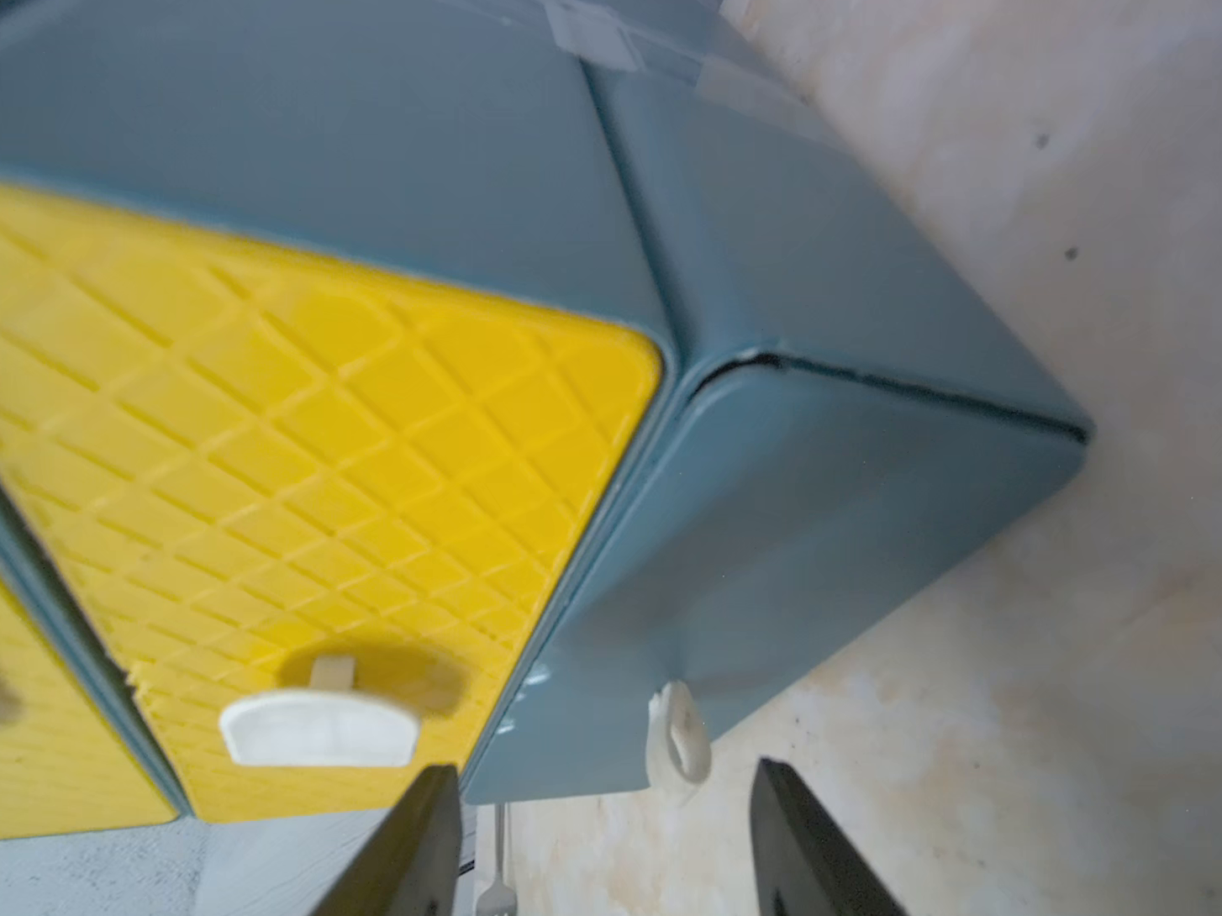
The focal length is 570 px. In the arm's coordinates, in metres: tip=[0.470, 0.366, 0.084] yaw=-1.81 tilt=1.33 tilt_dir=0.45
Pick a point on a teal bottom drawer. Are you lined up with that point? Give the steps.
Teal bottom drawer: at (818, 547)
Going straight down, the gripper lands at: (915, 764)
Offset right in the image: about 0.022 m, ignoring height (the point only appears left of the landing spot because of the viewpoint)
Offset up in the image: about 0.034 m
Image right, in the arm's axes = (cos(yaw), sin(yaw)) = (cos(-1.81), sin(-1.81)) = (-0.237, -0.972)
Image up, in the arm's axes = (-sin(yaw), cos(yaw)) = (0.972, -0.237)
Move = offset right * image right + offset up * image up = 0.022 * (-0.237, -0.972) + 0.034 * (0.972, -0.237) = (0.028, -0.029) m
Goal = tip + move = (0.470, 0.366) + (0.028, -0.029) = (0.498, 0.337) m
Distance to move = sqrt(0.028^2 + (-0.029)^2) = 0.040 m
Lined up (within 0.02 m)? 0.040 >= 0.02, so no
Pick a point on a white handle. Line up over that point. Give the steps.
White handle: at (677, 734)
Going straight down, the gripper lands at: (915, 764)
Offset right in the image: about -0.021 m
Offset up in the image: about 0.004 m
Image right, in the arm's axes = (cos(yaw), sin(yaw)) = (cos(-1.81), sin(-1.81)) = (-0.237, -0.972)
Image up, in the arm's axes = (-sin(yaw), cos(yaw)) = (0.972, -0.237)
Move = offset right * image right + offset up * image up = -0.021 * (-0.237, -0.972) + 0.004 * (0.972, -0.237) = (0.009, 0.019) m
Goal = tip + move = (0.470, 0.366) + (0.009, 0.019) = (0.479, 0.385) m
Distance to move = sqrt(0.009^2 + 0.019^2) = 0.021 m
Lined up to begin with (within 0.02 m)? 0.021 >= 0.02, so no
